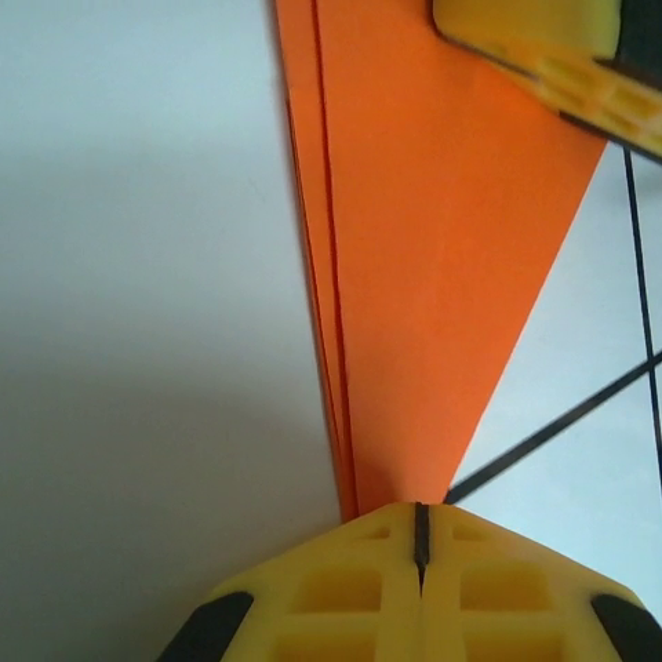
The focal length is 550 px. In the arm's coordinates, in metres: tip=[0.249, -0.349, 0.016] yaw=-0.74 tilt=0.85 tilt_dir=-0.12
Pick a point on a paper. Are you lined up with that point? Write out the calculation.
Paper: pixel (430, 276)
Going straight down, the gripper lands at: (394, 521)
Gap right in the picture ≈ 0.008 m
Gap up in the picture ≈ 0.045 m
Picture right, in the arm's axes = (cos(yaw), sin(yaw)) = (cos(-0.74), sin(-0.74)) = (0.738, -0.674)
Picture up, in the arm's axes = (-sin(yaw), cos(yaw)) = (0.674, 0.738)
Move = gap right × picture right + gap up × picture up = 0.008 × (0.738, -0.674) + 0.045 × (0.674, 0.738) = (0.036, 0.028) m
New position = tip + move = (0.249, -0.349) + (0.036, 0.028) = (0.285, -0.321) m
Length of the move = √(0.036² + 0.028²) = 0.046 m
Lined up (within 0.02 m)? 0.046 ≥ 0.02, so no
